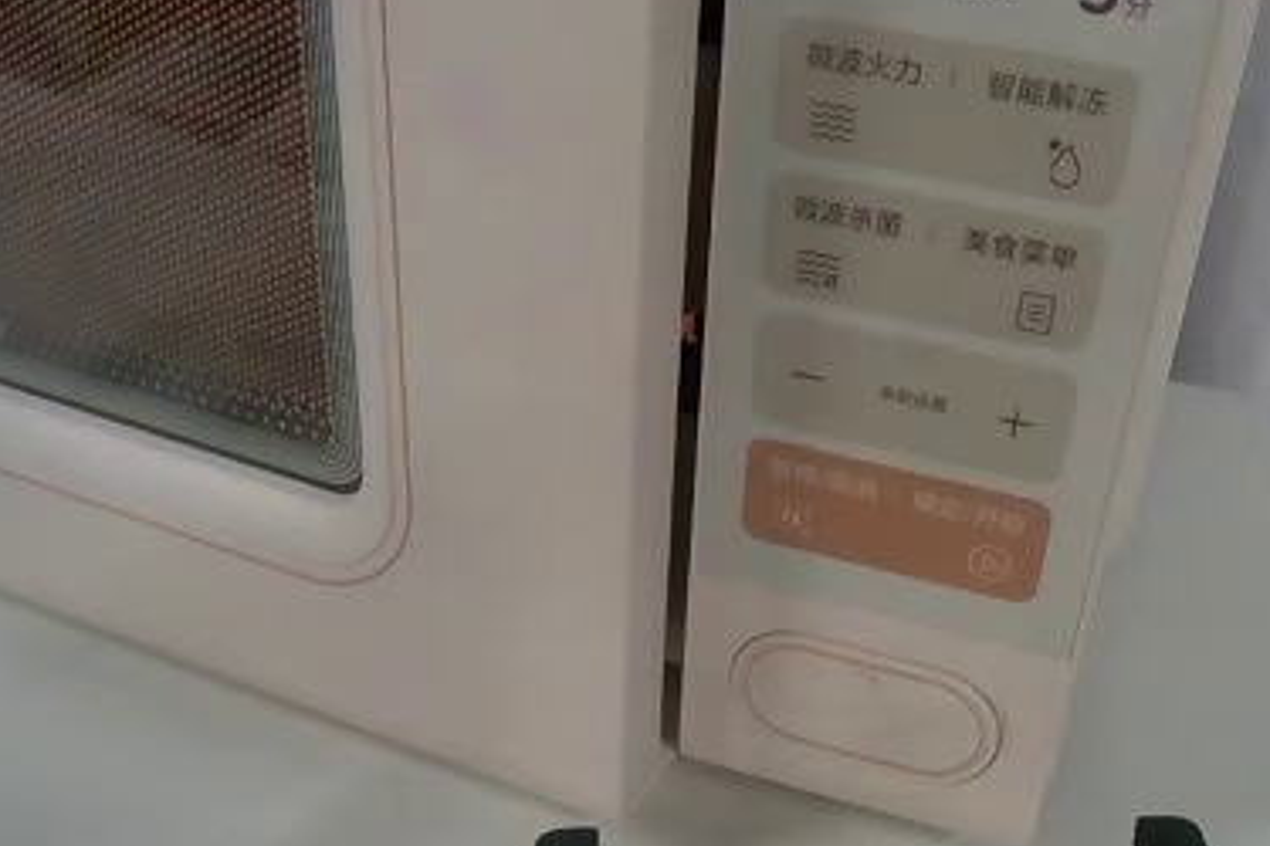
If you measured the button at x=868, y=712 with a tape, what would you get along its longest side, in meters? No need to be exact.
0.06

